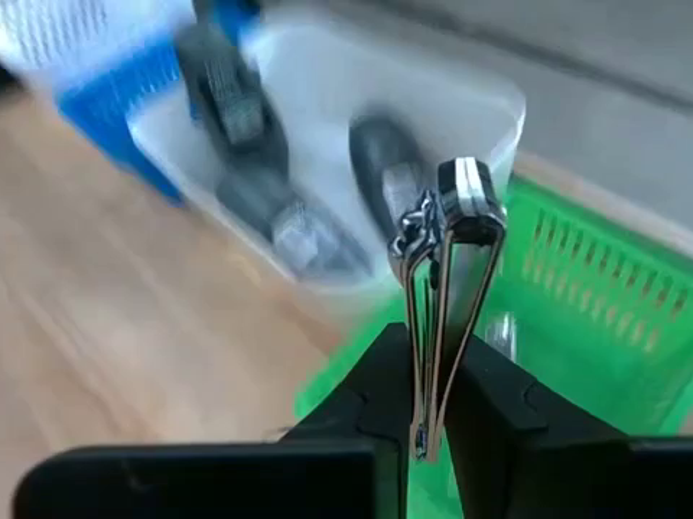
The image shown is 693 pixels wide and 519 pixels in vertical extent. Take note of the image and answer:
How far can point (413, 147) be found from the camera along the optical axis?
271 millimetres

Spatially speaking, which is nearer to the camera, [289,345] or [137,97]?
[289,345]

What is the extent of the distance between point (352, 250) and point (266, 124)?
102 millimetres

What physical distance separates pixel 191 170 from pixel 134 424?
144 mm

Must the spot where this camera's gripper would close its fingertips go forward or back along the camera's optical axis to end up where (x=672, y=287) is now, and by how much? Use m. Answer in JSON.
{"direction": "forward", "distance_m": 0.080}

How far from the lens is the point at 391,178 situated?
0.866 feet

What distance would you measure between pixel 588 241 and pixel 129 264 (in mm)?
281

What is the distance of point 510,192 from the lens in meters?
0.220

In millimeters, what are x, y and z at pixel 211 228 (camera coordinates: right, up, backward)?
(-91, 21, -328)

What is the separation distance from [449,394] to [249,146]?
24.7 cm

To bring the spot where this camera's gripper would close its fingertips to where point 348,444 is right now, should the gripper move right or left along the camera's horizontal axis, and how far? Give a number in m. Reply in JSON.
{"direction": "left", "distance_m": 0.019}

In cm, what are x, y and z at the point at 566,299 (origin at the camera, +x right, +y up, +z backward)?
(11.3, -2.0, -23.2)

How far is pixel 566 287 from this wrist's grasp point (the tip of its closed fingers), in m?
0.152

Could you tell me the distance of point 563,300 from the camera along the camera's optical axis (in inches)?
9.21

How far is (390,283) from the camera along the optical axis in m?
0.193

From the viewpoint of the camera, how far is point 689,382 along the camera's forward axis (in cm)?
15.8

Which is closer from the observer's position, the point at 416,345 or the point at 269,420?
the point at 416,345

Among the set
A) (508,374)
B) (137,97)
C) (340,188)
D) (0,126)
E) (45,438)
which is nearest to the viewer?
(508,374)

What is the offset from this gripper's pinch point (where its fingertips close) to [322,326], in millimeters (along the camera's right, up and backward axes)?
(-32, -19, -159)

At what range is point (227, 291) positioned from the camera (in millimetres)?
294

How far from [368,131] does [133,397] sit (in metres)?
0.202

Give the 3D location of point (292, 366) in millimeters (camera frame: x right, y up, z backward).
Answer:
(-29, -58, -256)

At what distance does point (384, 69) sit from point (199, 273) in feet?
0.562

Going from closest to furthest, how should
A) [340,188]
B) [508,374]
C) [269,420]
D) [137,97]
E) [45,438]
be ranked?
[508,374] → [269,420] → [45,438] → [340,188] → [137,97]

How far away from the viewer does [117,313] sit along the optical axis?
302 mm

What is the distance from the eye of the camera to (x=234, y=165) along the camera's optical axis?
11.36 inches
